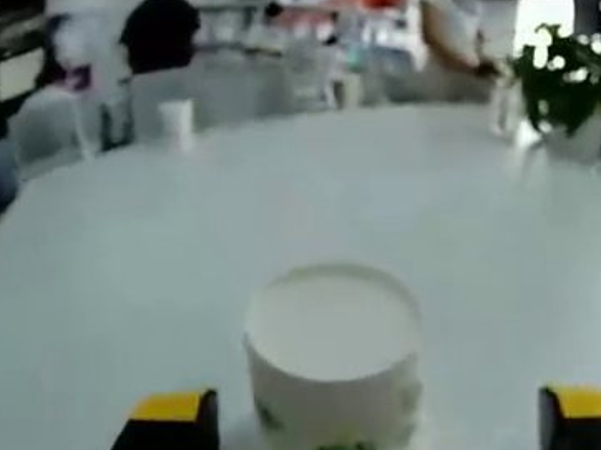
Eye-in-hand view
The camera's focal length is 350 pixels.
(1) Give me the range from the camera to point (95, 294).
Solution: 10.0 in
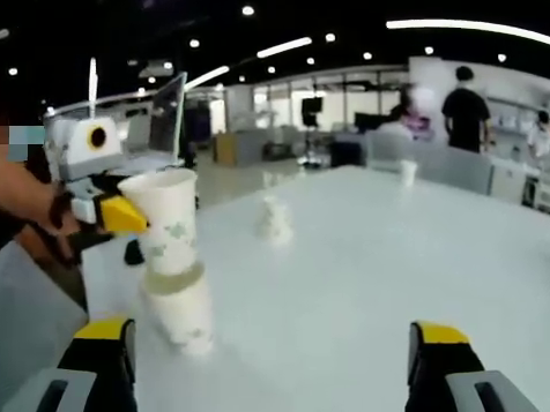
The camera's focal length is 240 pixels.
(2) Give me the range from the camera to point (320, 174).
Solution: 40.9 in
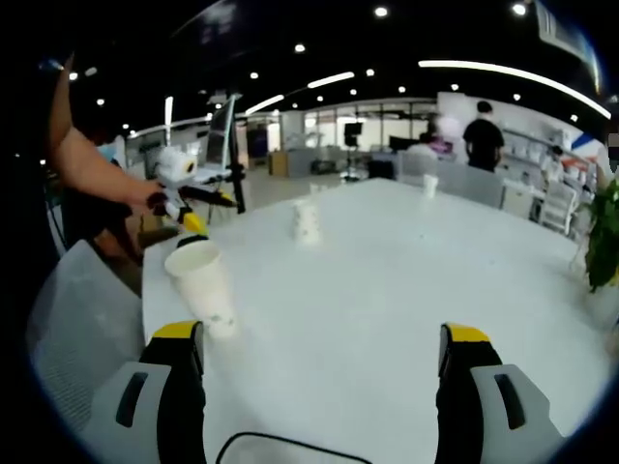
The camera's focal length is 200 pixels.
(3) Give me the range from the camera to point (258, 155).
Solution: 212.1 in
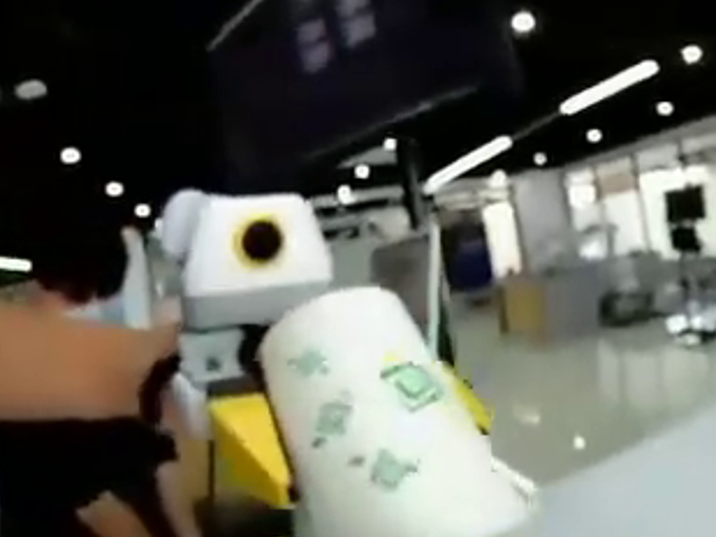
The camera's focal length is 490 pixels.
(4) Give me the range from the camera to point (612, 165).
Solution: 205.6 in
